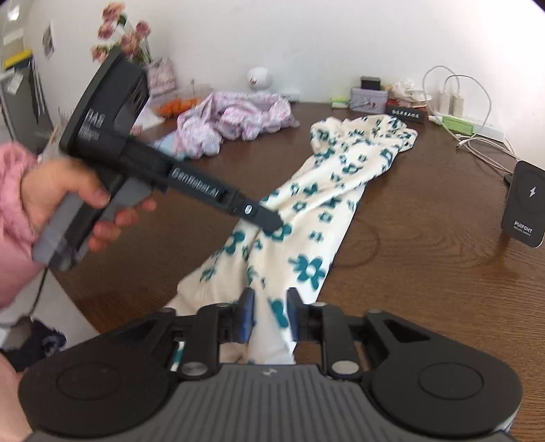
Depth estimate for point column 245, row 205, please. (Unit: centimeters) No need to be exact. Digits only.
18
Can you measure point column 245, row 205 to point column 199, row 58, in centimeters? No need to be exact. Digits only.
88
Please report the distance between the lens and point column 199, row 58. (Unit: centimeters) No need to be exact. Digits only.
78
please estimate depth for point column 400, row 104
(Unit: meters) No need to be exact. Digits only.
0.52
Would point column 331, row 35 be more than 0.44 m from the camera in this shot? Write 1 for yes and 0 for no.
1
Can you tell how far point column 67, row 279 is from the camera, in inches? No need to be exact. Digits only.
8
